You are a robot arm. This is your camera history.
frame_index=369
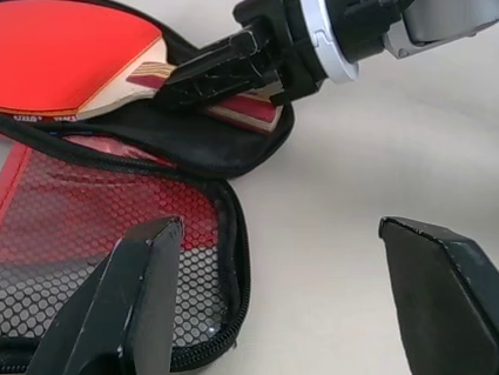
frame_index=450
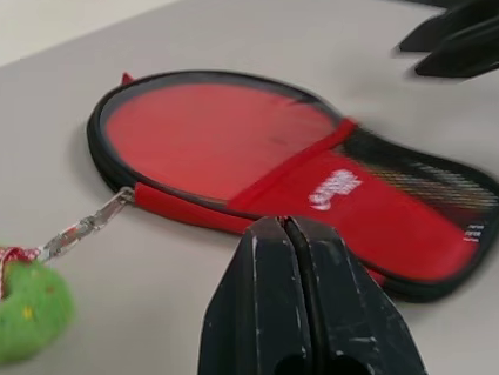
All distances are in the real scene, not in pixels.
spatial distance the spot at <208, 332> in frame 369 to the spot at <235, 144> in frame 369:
5 inches
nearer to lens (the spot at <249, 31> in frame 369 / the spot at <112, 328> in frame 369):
the spot at <112, 328> in frame 369
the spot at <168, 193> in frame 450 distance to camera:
10 inches
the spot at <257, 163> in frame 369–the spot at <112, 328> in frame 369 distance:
8 inches
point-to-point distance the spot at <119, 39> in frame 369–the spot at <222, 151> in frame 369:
5 inches
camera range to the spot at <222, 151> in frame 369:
10 inches
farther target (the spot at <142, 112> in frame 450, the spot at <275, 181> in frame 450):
the spot at <142, 112> in frame 450
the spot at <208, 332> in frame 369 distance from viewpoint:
7 inches
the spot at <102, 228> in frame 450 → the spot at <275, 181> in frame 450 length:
4 inches
